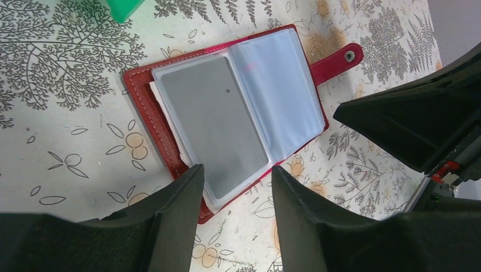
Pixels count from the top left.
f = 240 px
(1) By the rule that equal-sized things look smaller with distance, which of two equal-sized objects at these positions would seem largest, the red strap seen at (333, 65) or the grey card seen at (202, 90)?
Solution: the grey card
(2) If someone accidentally deleted half the image and the red strap seen at (333, 65) survived, which half went, left or right?
Solution: left
(3) With x set to the red strap seen at (333, 65)'s center column, would img[:, x:] contain the grey card seen at (202, 90)'s center?
Solution: no
(4) A list sorted from nearest to farthest from the camera puts the grey card seen at (202, 90) before the red strap seen at (333, 65). Is that order correct or wrong?
Solution: correct
